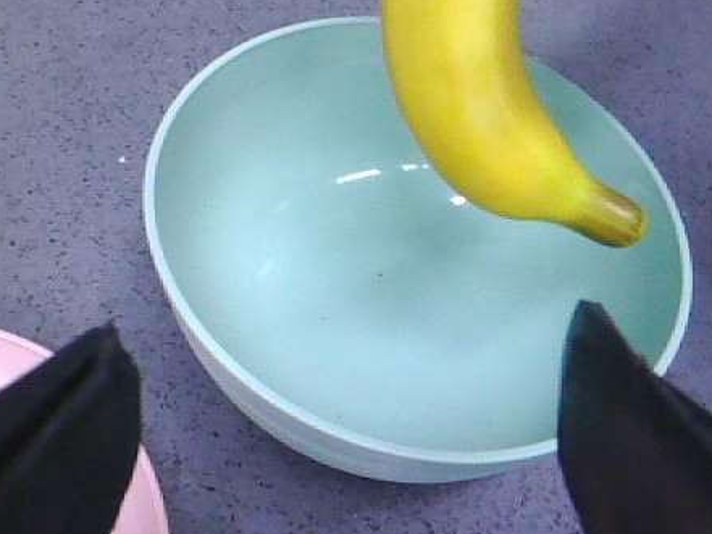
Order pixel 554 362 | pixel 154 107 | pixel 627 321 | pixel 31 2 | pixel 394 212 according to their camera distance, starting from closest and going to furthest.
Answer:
pixel 627 321, pixel 554 362, pixel 394 212, pixel 154 107, pixel 31 2

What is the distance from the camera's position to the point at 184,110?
288 mm

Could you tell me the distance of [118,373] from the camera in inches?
4.10

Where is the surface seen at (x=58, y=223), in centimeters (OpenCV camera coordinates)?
(-13.4, -2.0, 36.2)

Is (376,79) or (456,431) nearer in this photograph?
(456,431)

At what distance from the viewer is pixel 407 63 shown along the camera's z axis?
0.196 meters

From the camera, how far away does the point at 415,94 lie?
0.198 m

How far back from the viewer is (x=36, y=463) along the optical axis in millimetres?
85

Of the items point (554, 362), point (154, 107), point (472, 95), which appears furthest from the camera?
point (154, 107)

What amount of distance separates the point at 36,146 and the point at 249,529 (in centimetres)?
21.1

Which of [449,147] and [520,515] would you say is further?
[520,515]

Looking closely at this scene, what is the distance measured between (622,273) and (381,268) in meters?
0.108

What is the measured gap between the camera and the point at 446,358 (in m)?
0.338

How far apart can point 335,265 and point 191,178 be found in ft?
0.282

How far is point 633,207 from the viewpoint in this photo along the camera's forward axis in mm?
222

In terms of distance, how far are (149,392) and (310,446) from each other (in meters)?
0.101

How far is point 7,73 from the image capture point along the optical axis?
0.409 metres

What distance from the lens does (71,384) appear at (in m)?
0.095

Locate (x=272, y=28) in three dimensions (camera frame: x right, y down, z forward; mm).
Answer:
(-51, -144, 469)

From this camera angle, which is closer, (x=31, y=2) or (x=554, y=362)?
(x=554, y=362)

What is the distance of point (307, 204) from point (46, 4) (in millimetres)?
211

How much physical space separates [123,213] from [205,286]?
3.53 inches

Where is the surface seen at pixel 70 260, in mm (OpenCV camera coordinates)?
(-125, -3, 351)
